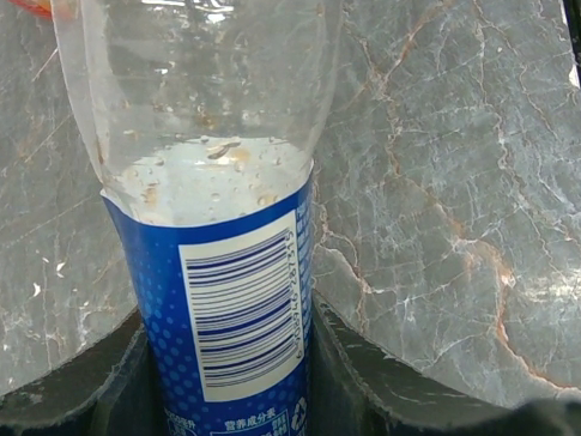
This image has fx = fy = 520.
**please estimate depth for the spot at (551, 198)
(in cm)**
25.3 cm.

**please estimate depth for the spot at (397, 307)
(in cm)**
26.0 cm.

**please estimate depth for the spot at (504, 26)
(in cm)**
29.6 cm.

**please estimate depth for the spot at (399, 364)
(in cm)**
9.4 cm.

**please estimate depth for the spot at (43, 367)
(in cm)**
33.1 cm.

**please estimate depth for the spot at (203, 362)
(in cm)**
9.4 cm.

